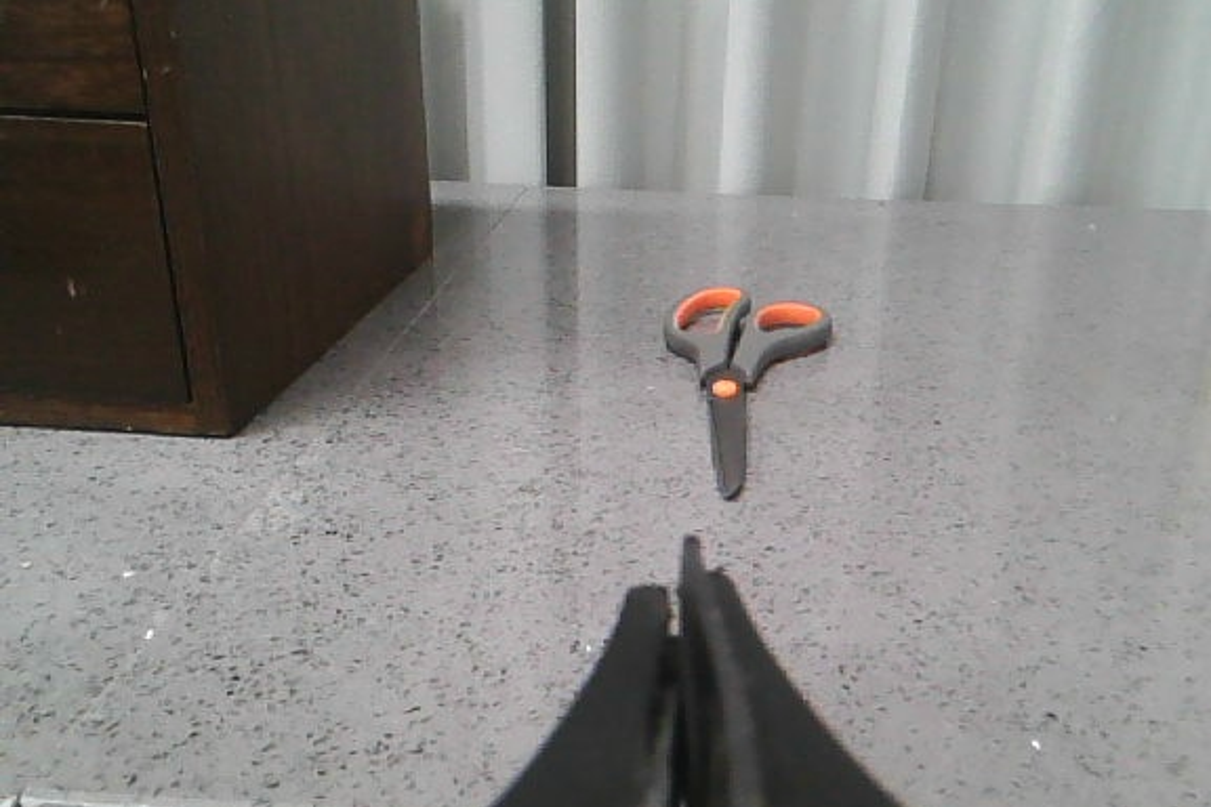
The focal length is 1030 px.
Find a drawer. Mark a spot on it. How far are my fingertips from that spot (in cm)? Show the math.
Where the fingertips would meet: pixel (692, 661), depth ≈ 11.7 cm
Drawer: pixel (87, 284), depth ≈ 35.7 cm
Forward = object depth − fingertip depth = 35.7 − 11.7 = 24.0 cm
Right of the fingertips ≈ -20.1 cm
Down from the fingertips ≈ -6.3 cm
Total distance = √(forward² + right² + down²) = √(24.0² + (-20.1)² + (-6.3)²) = 31.9 cm
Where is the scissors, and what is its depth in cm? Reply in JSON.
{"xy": [730, 354], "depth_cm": 46.7}
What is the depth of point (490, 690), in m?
0.259
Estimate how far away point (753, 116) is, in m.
0.771
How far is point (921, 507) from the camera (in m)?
0.352
